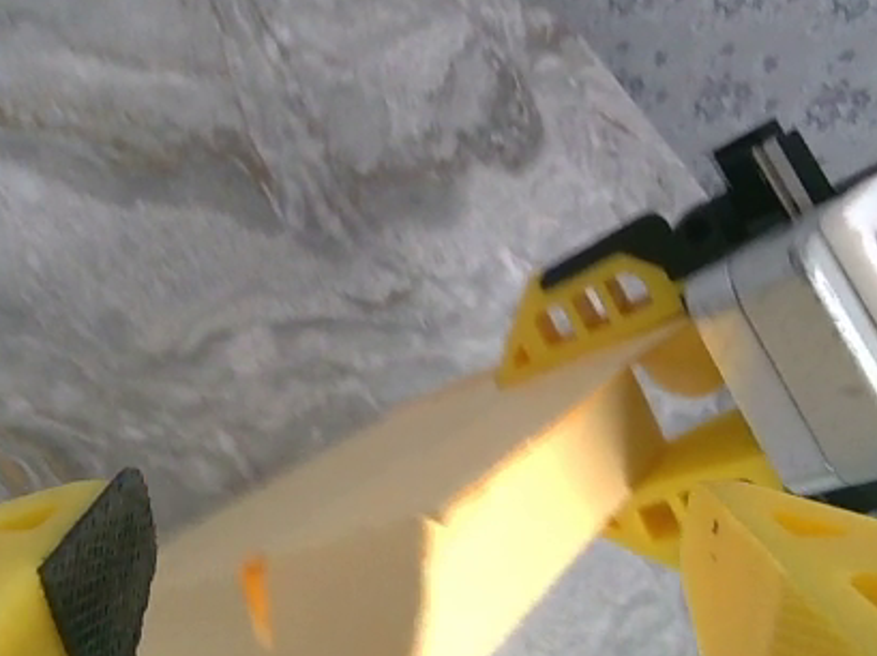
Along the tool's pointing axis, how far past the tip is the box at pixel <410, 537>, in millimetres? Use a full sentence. Measured along the approach axis, the fingertips are short of the box at pixel <410, 537> by 23 millimetres.
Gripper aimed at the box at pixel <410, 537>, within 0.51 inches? nope
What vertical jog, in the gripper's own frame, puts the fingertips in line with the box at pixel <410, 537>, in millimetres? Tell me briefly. The gripper should go 25 millimetres down.
